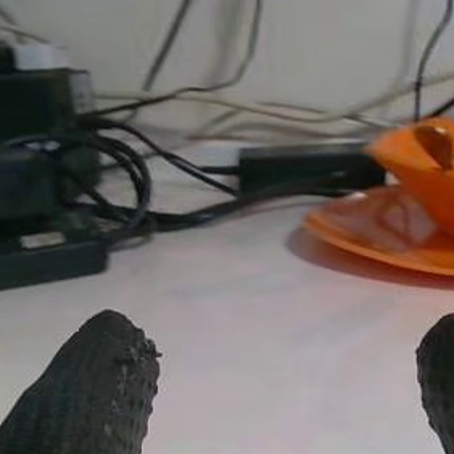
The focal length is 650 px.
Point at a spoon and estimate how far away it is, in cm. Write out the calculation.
Position in the image: (435, 140)
Endpoints: (420, 126), (453, 159)
Apparent size = √((453 − 420)² + (159 − 126)²) = 47 px
Physical size ≈ 2.4 cm
Depth = focal length × physical size ÷ apparent size = 650 × 2.4 ÷ 47 = 33.2 cm
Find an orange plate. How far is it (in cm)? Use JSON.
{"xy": [379, 224], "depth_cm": 44.0}
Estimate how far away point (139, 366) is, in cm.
9.2
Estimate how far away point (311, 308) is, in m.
0.34
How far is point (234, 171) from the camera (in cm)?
60.1
